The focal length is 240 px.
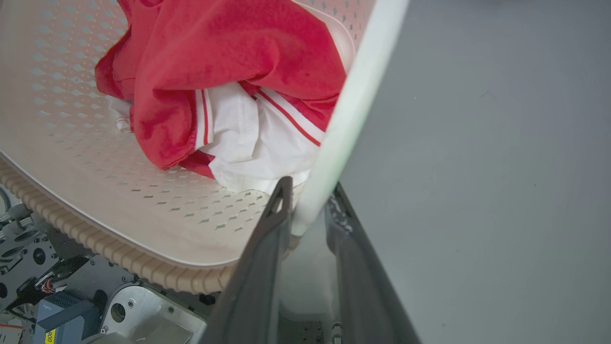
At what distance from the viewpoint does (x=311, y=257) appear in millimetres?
377

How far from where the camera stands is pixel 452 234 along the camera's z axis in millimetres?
425

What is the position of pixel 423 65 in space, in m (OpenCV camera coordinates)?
(0.230, -0.198, 0.444)

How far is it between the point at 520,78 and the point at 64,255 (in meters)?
0.77

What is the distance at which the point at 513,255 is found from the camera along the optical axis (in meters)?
0.42

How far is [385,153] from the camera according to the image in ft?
1.45

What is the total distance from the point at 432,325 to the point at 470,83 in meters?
0.46

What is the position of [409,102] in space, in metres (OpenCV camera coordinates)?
(0.201, -0.126, 0.442)

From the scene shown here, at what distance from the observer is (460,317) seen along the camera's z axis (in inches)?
16.41

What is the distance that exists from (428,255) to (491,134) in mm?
257

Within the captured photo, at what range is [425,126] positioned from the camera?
438mm

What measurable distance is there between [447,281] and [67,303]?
0.56 meters

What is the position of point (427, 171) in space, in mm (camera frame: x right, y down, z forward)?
(232, 5, 434)

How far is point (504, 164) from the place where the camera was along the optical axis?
1.396ft

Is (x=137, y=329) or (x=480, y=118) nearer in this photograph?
(x=137, y=329)

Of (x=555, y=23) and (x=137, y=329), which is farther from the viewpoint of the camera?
(x=555, y=23)

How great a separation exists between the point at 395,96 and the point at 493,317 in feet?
1.48

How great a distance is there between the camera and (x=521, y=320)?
409 millimetres

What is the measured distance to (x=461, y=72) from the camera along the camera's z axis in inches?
17.27

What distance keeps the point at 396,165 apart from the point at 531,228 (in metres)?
0.28
